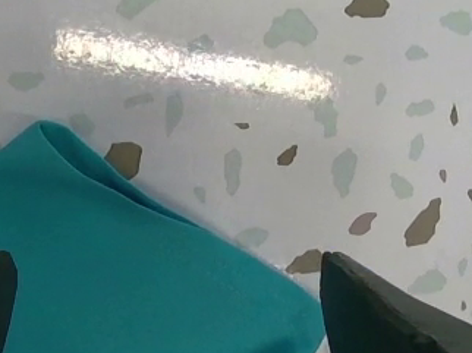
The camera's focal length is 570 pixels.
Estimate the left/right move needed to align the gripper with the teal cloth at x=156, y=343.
0.8 cm left

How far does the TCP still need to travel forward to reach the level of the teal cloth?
around 1.8 cm

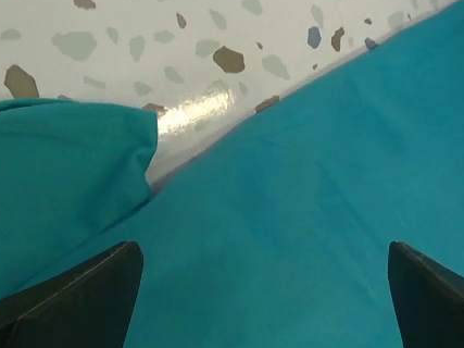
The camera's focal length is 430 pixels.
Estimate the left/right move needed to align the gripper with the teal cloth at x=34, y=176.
10.9 cm left

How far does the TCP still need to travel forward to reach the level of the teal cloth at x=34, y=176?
around 5.1 cm

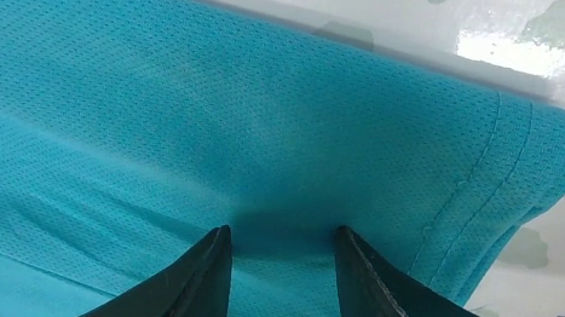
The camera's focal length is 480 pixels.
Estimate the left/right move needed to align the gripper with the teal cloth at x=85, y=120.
5.7 cm left

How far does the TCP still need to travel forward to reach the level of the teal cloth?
around 1.9 cm

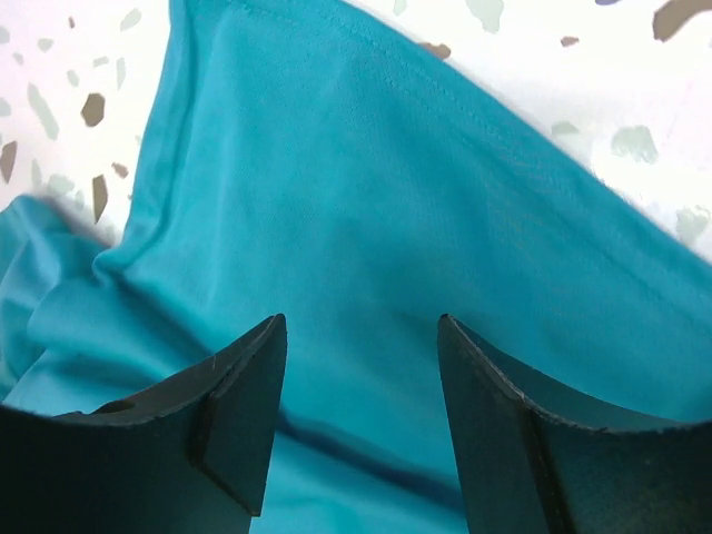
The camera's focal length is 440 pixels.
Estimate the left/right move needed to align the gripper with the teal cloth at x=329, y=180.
1.3 cm left

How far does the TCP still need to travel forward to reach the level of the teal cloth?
around 6.3 cm

